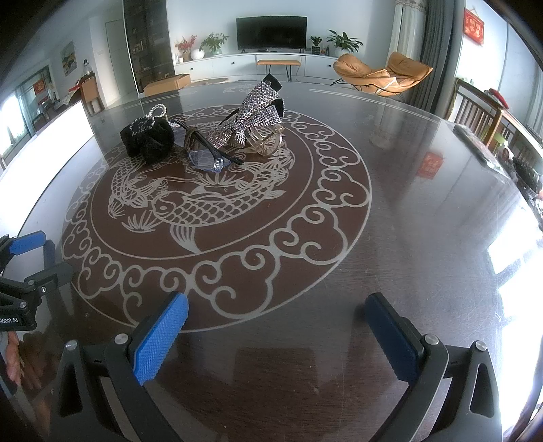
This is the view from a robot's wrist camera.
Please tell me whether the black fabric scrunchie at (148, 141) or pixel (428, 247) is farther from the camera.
The black fabric scrunchie at (148, 141).
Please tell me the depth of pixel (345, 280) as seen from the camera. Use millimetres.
126 millimetres.
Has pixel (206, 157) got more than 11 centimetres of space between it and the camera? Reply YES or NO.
YES.
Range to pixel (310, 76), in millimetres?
2071 millimetres.
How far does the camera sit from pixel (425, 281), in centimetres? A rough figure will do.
12 centimetres.
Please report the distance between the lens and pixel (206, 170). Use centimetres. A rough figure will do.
19 centimetres.
